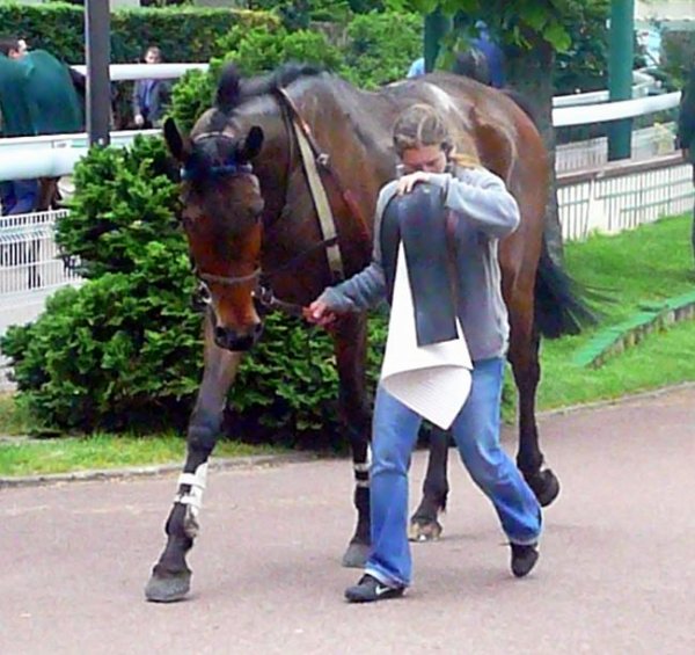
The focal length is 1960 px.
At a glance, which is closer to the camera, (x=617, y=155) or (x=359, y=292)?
(x=359, y=292)

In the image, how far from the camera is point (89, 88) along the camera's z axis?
1154 cm

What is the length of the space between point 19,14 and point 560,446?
16.9 meters

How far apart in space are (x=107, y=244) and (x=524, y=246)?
8.63 ft

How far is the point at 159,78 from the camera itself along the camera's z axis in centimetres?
2230

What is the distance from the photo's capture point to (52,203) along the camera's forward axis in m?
14.2

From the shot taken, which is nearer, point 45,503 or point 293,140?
point 293,140

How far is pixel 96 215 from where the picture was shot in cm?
1054

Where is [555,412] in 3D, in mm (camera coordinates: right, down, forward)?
(1284, 522, 12078)

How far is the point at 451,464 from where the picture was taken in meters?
10.4

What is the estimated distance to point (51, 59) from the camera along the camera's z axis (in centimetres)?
1736

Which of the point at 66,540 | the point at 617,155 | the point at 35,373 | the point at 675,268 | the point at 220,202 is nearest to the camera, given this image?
the point at 220,202

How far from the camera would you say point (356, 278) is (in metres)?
7.21

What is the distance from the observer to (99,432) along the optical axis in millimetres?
10594

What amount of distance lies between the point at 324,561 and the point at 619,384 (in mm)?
5401

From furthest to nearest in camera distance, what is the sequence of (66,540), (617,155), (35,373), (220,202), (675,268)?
(617,155), (675,268), (35,373), (66,540), (220,202)

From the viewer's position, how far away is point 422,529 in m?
8.40

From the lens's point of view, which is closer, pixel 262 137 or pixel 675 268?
pixel 262 137

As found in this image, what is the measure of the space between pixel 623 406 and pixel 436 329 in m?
5.72

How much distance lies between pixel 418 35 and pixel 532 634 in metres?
24.0

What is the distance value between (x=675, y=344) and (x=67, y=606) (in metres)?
8.29

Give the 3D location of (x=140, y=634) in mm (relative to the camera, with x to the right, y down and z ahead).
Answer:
(-705, 1046, 6664)

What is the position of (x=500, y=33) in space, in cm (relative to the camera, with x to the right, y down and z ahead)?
(117, -225, 1495)
